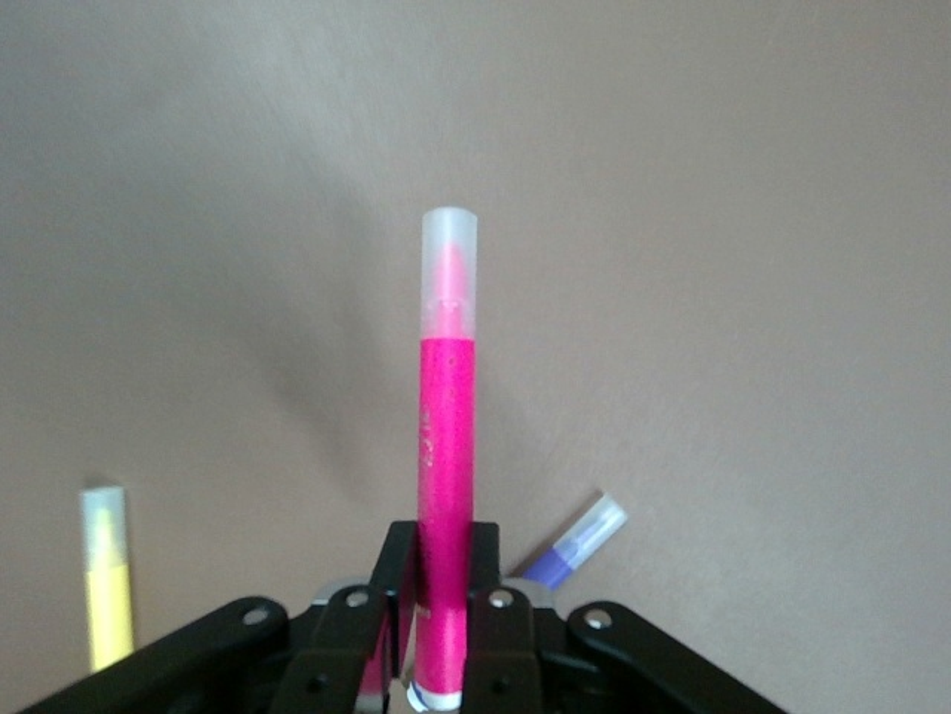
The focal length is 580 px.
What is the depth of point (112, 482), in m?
0.264
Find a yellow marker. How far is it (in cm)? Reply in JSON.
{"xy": [103, 573], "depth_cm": 25.4}
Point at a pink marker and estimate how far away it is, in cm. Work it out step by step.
Location: (446, 446)
Opposite edges: (419, 458), (474, 459)
Apparent span = sqrt((474 - 419)^2 + (459 - 458)^2) = 55 px
Actual span ≈ 1.5 cm
Depth = focal length * actual span / apparent span = 580 * 1.5 / 55 = 15.8 cm
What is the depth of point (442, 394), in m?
0.153
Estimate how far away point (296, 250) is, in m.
0.267
